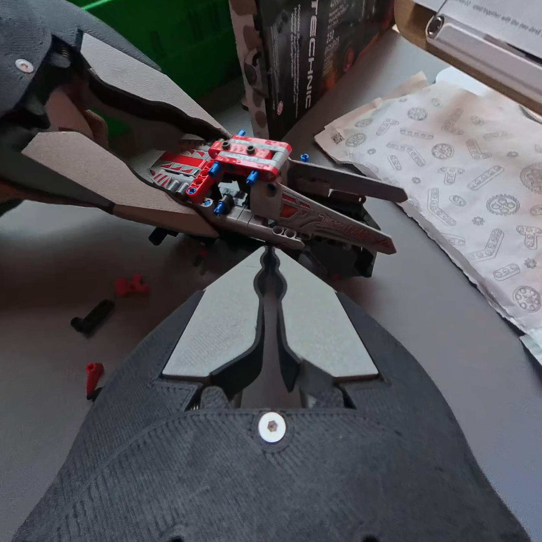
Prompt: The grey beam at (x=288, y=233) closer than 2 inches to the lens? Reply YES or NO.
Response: NO

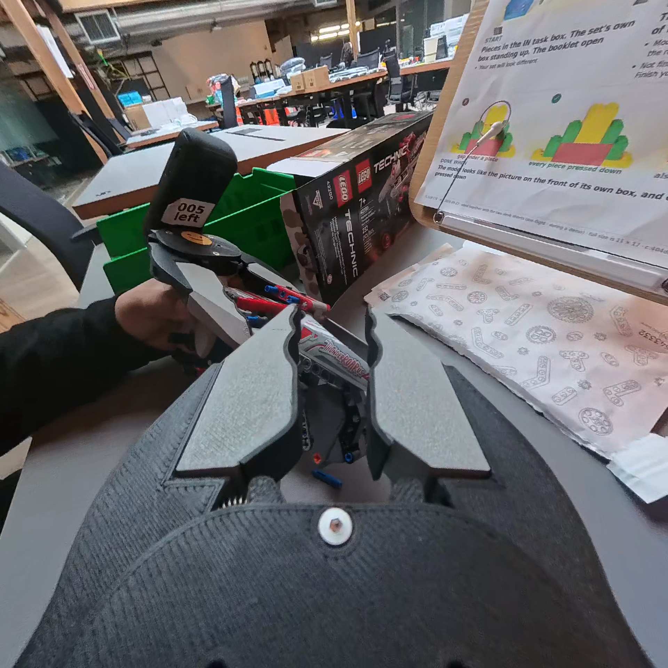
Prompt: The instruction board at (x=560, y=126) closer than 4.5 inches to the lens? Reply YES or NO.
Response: NO

